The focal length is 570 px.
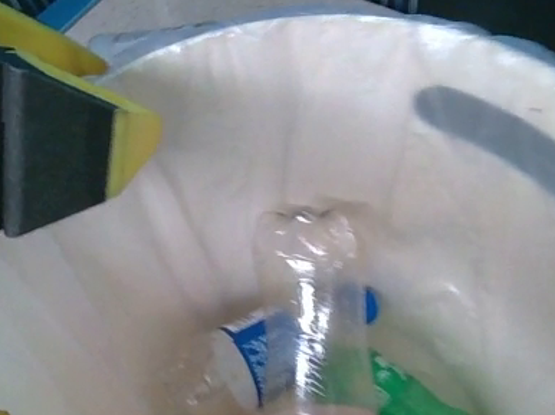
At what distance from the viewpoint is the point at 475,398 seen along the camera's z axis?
0.370m

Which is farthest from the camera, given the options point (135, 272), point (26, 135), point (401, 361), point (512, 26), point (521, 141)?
point (512, 26)

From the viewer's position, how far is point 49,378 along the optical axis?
241 millimetres

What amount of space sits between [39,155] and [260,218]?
0.157 metres

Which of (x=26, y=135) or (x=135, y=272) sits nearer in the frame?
(x=26, y=135)

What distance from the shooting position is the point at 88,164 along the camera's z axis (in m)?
0.196

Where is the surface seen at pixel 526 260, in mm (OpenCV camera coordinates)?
(118, 25, 265)

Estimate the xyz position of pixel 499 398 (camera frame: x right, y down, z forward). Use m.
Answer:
(0.135, 0.116, 0.336)

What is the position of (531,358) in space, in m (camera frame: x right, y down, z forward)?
(0.132, 0.079, 0.290)

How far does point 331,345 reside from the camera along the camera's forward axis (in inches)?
12.09

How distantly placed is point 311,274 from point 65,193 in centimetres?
15.3

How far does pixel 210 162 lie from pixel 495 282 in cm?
16.2

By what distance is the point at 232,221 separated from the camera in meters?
0.324

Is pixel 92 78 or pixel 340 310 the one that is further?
pixel 340 310

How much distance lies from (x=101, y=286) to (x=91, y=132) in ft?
0.361

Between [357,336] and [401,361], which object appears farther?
[401,361]

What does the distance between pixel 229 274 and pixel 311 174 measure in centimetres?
9.1

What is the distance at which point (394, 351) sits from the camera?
0.409m

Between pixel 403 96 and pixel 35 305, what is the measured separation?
0.597 feet

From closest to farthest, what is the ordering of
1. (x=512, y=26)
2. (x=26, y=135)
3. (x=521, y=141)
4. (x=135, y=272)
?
(x=26, y=135) → (x=521, y=141) → (x=135, y=272) → (x=512, y=26)

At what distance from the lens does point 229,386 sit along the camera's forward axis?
34.1 cm

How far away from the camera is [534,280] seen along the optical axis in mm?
267

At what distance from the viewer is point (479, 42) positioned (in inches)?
8.29
